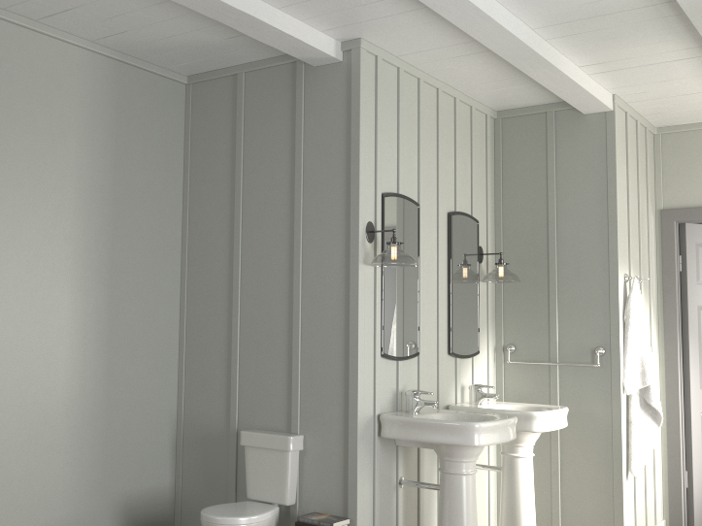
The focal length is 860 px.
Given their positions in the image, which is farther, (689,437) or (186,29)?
(689,437)

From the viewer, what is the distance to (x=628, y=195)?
5.67m

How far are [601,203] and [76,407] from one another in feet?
11.0

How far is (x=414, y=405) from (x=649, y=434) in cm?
175

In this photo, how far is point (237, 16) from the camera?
375 centimetres

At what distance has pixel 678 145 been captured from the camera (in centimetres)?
628

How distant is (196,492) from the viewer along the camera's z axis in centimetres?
470

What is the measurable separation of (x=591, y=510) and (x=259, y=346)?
2320 mm

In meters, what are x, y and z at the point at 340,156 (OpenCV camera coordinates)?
(-0.06, -0.54, 4.37)

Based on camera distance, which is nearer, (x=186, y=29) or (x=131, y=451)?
(x=186, y=29)

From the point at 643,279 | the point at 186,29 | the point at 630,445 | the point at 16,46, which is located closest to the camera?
the point at 16,46

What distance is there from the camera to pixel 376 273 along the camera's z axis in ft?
14.4

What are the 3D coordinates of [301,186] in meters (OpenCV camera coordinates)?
(-0.26, -0.40, 4.47)

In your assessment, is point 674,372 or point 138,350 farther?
point 674,372

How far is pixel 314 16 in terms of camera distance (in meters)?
4.03

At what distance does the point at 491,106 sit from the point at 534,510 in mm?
2511

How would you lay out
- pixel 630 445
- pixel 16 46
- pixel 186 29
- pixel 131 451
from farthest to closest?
pixel 630 445, pixel 131 451, pixel 186 29, pixel 16 46

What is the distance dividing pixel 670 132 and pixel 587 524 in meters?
2.76

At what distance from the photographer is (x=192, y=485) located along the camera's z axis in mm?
4711

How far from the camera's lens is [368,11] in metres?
3.99

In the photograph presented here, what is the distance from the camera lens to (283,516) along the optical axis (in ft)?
14.4

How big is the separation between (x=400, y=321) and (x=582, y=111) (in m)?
1.91

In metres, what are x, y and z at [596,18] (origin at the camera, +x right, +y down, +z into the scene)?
(1.13, -1.14, 4.16)
